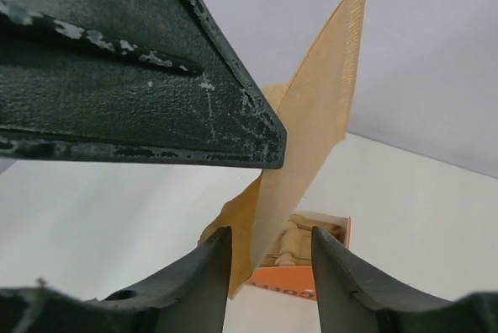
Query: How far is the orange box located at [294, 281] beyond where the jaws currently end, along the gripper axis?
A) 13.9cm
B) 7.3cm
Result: B) 7.3cm
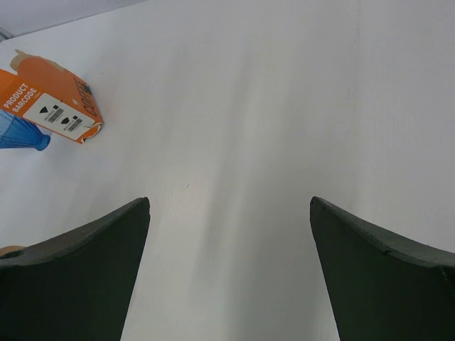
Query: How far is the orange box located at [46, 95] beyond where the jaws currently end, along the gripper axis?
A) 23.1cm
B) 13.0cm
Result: A) 23.1cm
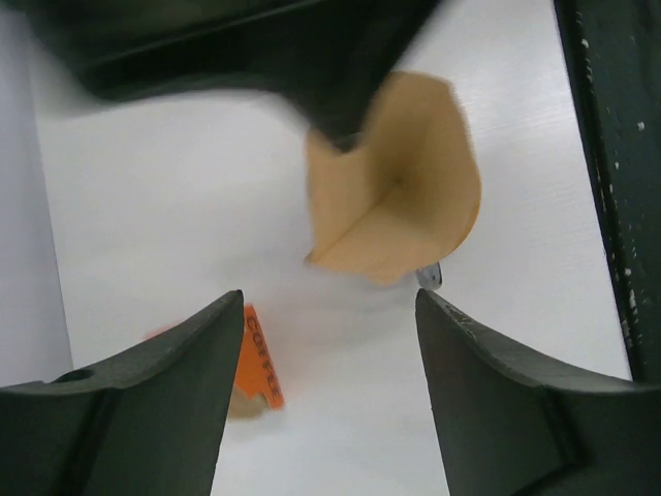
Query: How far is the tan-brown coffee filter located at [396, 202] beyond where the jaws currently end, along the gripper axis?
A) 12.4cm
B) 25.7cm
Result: A) 12.4cm
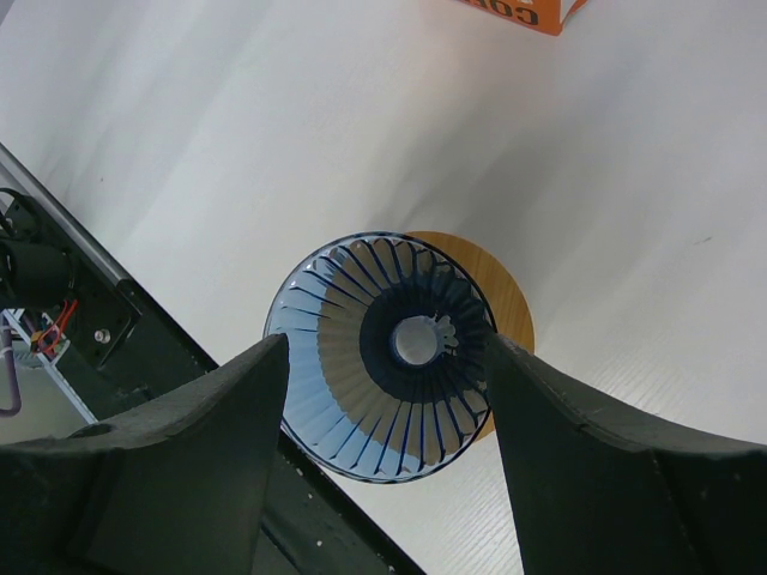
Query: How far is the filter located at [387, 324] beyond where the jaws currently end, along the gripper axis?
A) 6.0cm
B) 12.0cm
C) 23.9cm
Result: A) 6.0cm
